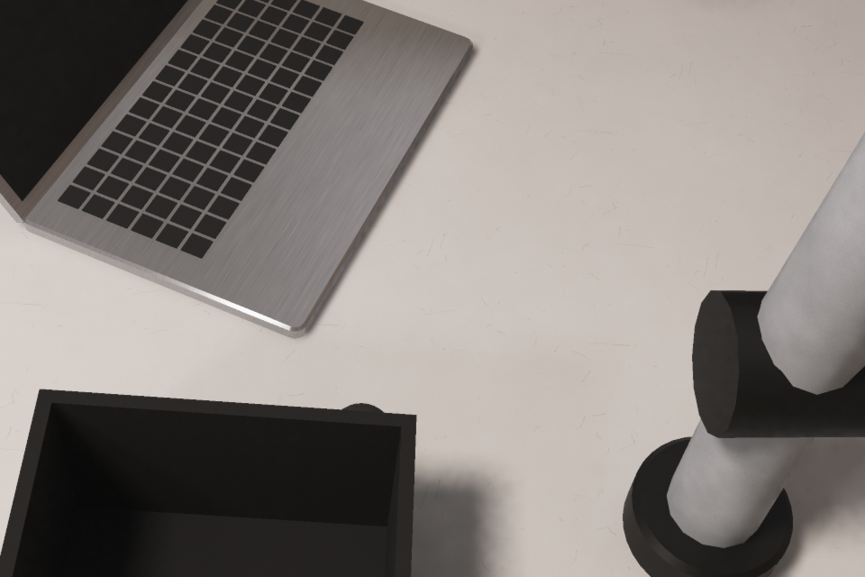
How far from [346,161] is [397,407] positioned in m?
0.202

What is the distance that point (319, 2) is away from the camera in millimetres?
1071

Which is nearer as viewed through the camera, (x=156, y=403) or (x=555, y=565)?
(x=156, y=403)

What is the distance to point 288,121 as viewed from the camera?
99.1 centimetres

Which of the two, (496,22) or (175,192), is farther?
(496,22)

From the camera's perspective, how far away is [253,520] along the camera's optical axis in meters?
0.808

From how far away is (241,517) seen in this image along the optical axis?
808 mm

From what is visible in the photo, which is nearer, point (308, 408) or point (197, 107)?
point (308, 408)

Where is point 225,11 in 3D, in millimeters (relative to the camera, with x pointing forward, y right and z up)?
(1054, -161, 216)

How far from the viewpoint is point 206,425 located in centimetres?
72.4

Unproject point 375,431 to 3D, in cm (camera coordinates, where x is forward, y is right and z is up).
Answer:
(72.5, -3.1, -7.7)

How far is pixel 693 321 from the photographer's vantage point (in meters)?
0.931

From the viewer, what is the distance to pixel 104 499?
79.4cm

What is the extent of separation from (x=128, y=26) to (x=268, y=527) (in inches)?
15.96

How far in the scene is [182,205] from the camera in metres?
0.934

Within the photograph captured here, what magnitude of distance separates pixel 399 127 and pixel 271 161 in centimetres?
10.0

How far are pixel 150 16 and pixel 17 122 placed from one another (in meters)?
0.153
